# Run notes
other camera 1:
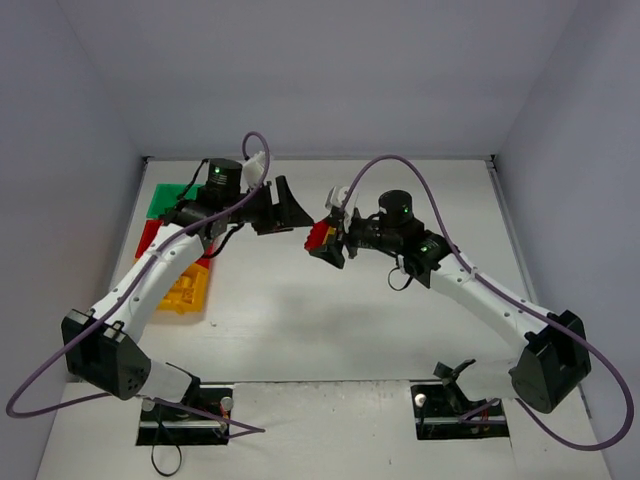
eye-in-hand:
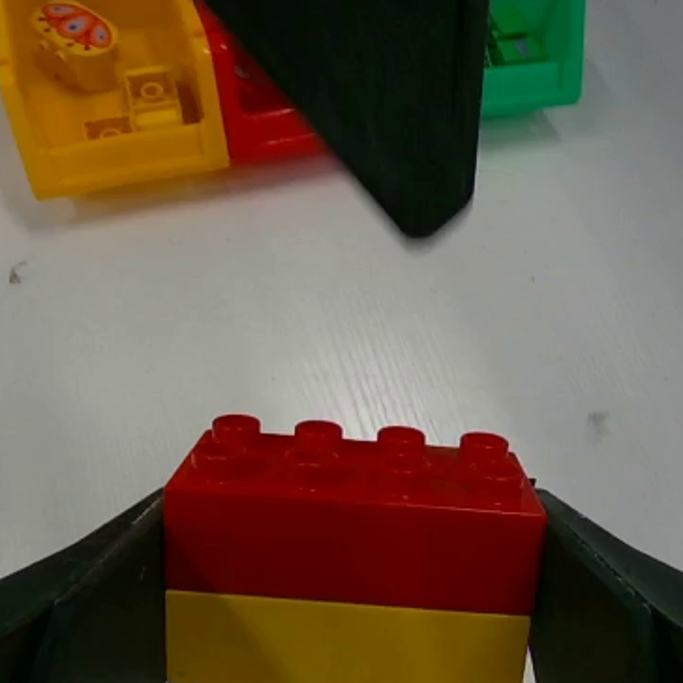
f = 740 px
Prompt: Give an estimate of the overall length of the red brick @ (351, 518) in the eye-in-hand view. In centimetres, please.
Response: around 6.3 centimetres

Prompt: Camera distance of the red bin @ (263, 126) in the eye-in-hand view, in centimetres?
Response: around 45.4 centimetres

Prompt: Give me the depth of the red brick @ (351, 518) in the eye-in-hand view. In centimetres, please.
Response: around 12.1 centimetres

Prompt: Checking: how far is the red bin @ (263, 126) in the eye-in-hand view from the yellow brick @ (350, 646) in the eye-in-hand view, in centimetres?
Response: around 39.3 centimetres

